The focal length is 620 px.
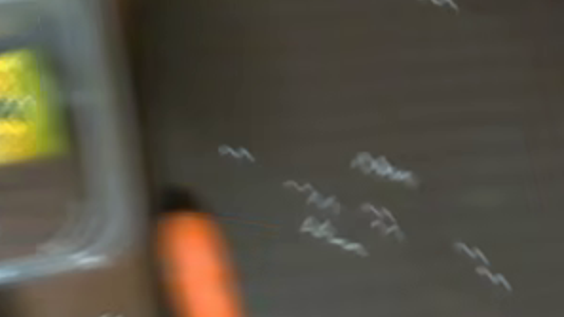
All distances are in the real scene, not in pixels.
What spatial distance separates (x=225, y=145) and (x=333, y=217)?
0.07m

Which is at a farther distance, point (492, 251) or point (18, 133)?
point (492, 251)

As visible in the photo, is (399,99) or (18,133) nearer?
(18,133)

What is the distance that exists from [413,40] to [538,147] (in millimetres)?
95

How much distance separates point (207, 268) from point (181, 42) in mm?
129

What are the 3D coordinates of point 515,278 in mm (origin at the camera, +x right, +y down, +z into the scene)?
(126, 67, 367)

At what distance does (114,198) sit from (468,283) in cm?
19.8

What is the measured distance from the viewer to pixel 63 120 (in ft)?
1.02

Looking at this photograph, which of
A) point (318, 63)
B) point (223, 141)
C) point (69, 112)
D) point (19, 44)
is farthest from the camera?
point (318, 63)

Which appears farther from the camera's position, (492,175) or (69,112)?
(492,175)

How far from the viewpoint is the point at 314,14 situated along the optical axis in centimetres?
37.0

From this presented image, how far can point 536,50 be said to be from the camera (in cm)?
40.5

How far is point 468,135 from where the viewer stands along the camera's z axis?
14.93 inches

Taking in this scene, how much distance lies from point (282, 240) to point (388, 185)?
0.226ft

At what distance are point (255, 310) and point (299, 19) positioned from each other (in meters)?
0.17

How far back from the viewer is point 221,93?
34.3 cm

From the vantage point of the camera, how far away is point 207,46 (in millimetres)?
347

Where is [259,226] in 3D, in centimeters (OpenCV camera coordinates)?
(-1.3, 3.7, 33.2)

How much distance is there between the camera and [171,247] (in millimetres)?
298

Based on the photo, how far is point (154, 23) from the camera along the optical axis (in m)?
0.34

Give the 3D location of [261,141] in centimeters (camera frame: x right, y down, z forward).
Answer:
(-1.3, -0.9, 34.3)

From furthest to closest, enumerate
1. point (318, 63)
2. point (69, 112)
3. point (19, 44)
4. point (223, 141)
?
point (318, 63), point (223, 141), point (69, 112), point (19, 44)

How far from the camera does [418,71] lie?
0.38 meters
